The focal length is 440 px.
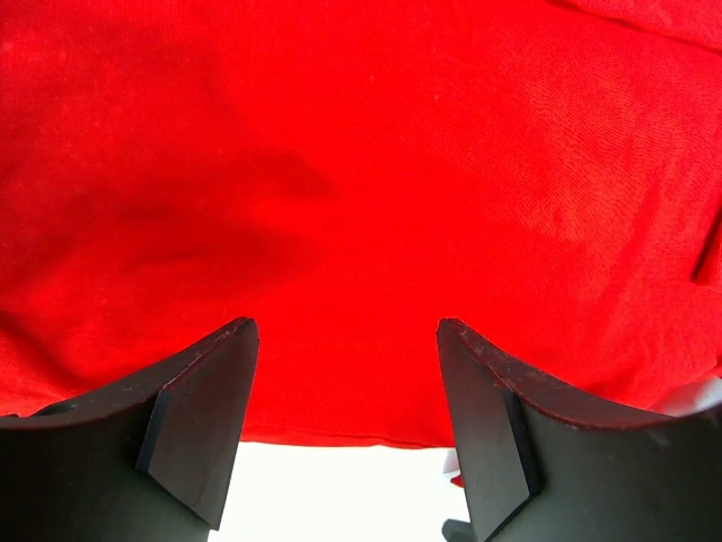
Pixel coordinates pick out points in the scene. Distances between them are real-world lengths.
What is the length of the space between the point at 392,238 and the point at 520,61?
9.7 centimetres

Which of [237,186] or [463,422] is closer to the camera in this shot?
[463,422]

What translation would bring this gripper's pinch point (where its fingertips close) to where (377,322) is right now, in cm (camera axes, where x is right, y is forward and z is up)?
(1.3, 7.6, -0.7)

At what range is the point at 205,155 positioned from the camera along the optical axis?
6.34 inches

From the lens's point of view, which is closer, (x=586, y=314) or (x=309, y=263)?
(x=309, y=263)

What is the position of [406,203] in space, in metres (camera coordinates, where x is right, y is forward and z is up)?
(0.019, 0.202, 0.034)

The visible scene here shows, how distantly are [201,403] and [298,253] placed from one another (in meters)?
0.102

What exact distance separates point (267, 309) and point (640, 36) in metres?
0.223

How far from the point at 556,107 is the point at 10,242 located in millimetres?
233

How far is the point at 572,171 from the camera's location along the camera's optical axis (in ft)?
0.759

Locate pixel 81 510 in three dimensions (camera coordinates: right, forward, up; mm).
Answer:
(-40, 62, -33)

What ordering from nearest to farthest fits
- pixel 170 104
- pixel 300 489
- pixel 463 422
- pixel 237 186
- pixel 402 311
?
pixel 463 422 → pixel 170 104 → pixel 237 186 → pixel 402 311 → pixel 300 489

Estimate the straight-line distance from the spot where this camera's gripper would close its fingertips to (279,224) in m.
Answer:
0.059

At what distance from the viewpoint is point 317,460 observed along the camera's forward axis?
25.6cm

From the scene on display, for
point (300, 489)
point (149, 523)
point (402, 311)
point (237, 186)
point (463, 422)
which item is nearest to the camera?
point (149, 523)

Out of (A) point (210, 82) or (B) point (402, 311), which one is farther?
(B) point (402, 311)

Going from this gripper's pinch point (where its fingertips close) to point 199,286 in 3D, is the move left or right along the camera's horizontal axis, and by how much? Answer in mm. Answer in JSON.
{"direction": "left", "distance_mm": 62}

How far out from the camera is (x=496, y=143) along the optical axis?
0.679ft

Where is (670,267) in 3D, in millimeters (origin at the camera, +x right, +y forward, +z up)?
(211, 301, 7)

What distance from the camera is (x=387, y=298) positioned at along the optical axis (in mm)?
221

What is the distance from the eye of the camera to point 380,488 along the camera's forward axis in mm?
291

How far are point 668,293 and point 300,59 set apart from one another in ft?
0.988

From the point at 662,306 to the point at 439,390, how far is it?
0.187m

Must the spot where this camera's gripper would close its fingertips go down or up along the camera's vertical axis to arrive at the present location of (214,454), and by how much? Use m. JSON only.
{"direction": "down", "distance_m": 0.027}

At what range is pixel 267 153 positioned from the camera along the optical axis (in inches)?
6.69

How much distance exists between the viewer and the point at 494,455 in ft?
0.293

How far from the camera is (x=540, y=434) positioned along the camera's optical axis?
65mm
